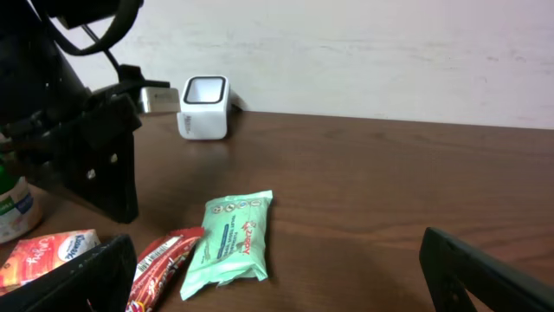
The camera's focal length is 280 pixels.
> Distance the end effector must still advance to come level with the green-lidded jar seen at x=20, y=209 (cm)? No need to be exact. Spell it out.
nineteen centimetres
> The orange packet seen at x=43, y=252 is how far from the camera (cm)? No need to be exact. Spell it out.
twenty-seven centimetres
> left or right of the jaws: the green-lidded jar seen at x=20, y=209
left
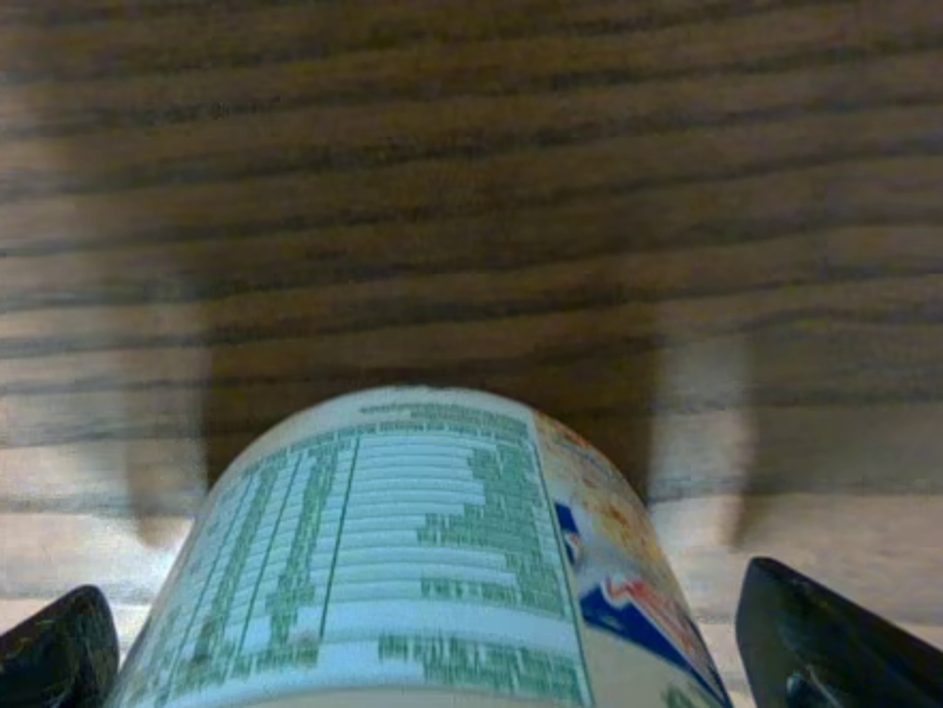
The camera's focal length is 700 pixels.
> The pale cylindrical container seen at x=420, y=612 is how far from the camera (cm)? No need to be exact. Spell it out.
five centimetres
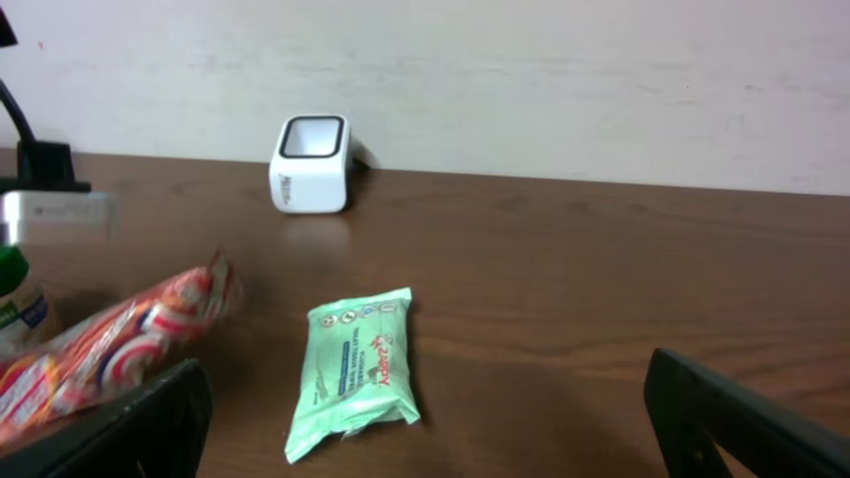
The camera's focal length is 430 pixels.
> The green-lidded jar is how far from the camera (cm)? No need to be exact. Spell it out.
thirty-one centimetres
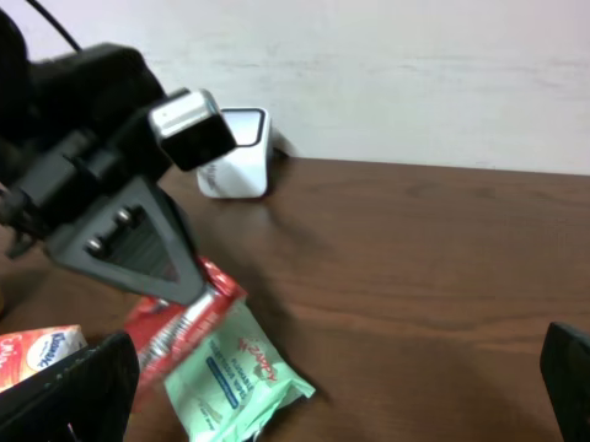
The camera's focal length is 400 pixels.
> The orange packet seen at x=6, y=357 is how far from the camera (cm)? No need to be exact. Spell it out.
twenty-seven centimetres
